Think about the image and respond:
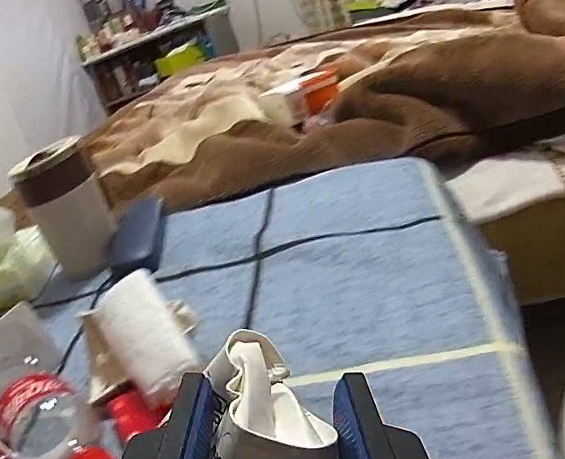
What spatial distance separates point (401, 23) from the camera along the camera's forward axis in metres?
1.650

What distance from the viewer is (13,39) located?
6.263ft

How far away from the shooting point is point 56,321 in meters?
0.442

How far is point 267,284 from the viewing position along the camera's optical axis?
390 millimetres

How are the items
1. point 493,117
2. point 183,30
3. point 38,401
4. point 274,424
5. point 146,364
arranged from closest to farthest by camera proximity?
point 274,424, point 38,401, point 146,364, point 493,117, point 183,30

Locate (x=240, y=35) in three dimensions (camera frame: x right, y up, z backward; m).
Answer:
(-0.223, 1.067, -2.679)

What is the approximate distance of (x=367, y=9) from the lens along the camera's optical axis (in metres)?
2.277

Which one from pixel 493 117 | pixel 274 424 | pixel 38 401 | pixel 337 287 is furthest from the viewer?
pixel 493 117

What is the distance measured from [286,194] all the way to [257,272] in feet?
0.445

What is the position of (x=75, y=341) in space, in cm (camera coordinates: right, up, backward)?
(-17.5, -9.3, -40.2)

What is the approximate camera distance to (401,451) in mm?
85

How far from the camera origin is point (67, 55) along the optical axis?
2.284m

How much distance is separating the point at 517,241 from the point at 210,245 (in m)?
0.400

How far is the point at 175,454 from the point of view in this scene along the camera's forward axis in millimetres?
83

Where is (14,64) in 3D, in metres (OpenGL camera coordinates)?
(-1.128, 0.721, -1.900)

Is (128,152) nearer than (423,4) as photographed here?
Yes

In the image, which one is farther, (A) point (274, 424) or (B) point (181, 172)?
(B) point (181, 172)

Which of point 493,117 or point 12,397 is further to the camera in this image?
point 493,117

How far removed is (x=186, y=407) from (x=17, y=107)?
7.091 ft

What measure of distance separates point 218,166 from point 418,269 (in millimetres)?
449

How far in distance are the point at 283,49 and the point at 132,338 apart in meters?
1.594

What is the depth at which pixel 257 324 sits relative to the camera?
35.0 centimetres

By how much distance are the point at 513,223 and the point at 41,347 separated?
553 mm
